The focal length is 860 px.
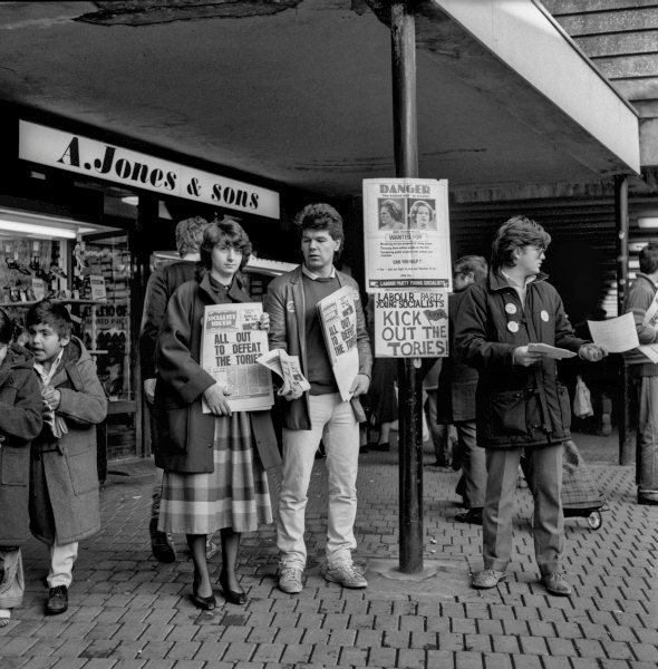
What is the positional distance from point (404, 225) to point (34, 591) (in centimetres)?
290

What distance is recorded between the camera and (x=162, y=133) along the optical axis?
8.57 m

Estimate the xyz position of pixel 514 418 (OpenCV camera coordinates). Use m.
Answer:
(1.01, 0.46, 4.67)

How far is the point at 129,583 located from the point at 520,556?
7.85ft

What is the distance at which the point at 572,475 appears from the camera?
604 cm

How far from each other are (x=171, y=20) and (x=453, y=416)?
346 cm

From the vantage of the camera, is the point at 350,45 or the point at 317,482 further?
the point at 317,482

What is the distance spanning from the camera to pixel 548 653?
3.84 meters

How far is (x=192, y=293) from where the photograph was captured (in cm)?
455

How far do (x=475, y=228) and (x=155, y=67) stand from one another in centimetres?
889

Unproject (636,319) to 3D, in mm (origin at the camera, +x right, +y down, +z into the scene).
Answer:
(2535, -124, 7121)

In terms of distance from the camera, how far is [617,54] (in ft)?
32.2

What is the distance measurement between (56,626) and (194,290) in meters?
1.80

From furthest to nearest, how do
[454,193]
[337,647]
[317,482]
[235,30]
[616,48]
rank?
1. [454,193]
2. [616,48]
3. [317,482]
4. [235,30]
5. [337,647]

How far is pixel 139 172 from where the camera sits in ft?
29.0

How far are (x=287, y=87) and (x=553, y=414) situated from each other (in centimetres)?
391

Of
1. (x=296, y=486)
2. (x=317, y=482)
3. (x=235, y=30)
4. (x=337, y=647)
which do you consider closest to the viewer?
(x=337, y=647)

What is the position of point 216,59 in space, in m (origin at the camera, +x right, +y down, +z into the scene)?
(-0.84, -2.06, 6.47)

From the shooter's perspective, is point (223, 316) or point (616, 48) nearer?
point (223, 316)

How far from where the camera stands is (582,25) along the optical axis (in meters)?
10.0

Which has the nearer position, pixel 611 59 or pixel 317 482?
pixel 317 482

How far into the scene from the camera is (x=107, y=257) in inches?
353

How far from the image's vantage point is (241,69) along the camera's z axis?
22.1ft
